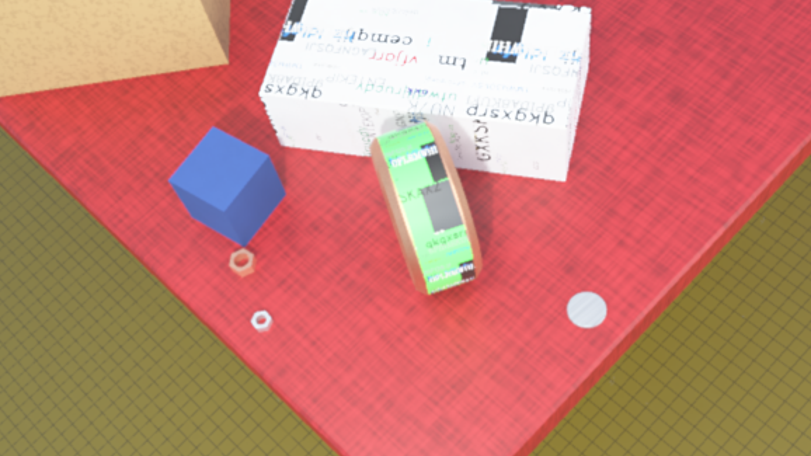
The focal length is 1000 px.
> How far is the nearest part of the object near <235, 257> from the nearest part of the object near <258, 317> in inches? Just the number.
1
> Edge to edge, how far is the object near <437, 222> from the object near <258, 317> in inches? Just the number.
3
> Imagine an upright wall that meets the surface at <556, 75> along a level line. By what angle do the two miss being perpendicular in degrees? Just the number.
0
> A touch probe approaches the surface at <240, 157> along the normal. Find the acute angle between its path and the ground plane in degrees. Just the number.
90
